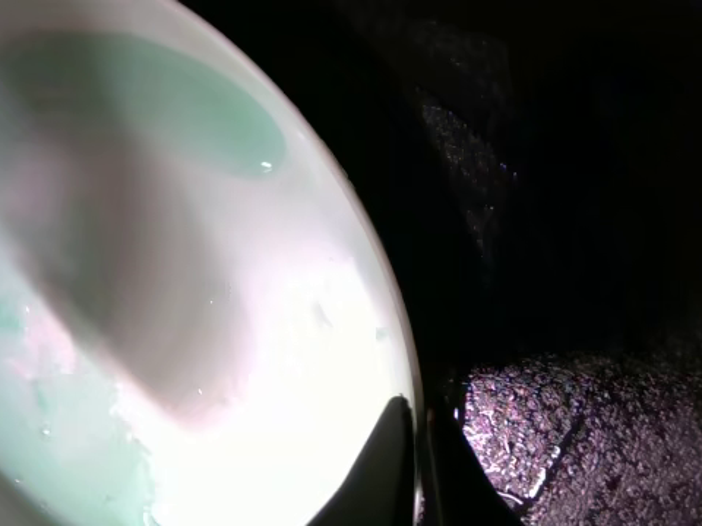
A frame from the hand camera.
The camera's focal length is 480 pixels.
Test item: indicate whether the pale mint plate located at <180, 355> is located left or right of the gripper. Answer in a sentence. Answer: Relative to the end effector, the pale mint plate located at <180, 355> falls on the left.
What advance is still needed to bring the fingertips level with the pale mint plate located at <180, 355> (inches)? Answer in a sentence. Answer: The along-axis distance from the fingertips to the pale mint plate located at <180, 355> works out to 1.3 in.
